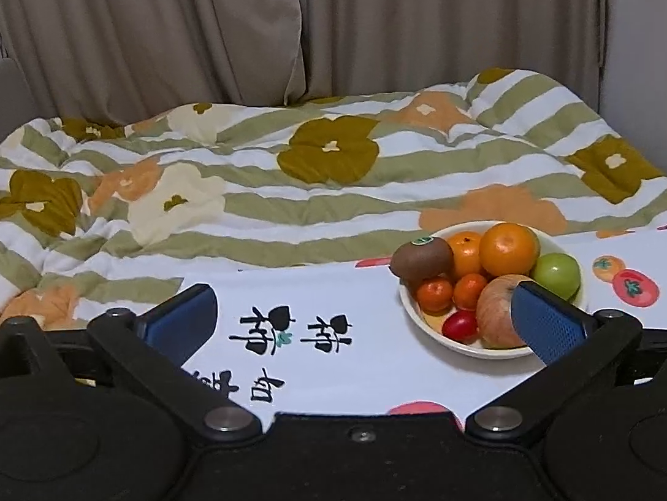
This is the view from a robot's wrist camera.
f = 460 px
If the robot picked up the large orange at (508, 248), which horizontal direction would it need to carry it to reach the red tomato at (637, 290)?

right

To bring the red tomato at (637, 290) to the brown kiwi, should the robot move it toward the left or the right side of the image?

left

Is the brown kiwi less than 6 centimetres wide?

Yes

